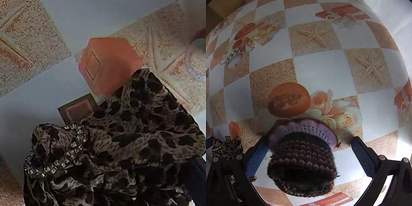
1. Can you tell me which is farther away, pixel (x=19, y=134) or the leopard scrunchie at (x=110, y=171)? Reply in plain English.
Pixel (x=19, y=134) is the more distant one.
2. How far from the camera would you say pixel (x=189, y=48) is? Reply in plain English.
It's about 106 mm away.
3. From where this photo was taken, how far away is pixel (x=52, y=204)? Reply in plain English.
It's about 78 mm away.
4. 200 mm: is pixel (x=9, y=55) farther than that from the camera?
no
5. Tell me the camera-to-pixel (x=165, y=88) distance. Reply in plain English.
The depth is 99 mm.
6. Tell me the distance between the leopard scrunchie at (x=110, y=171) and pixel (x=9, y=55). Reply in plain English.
Roughly 76 mm.
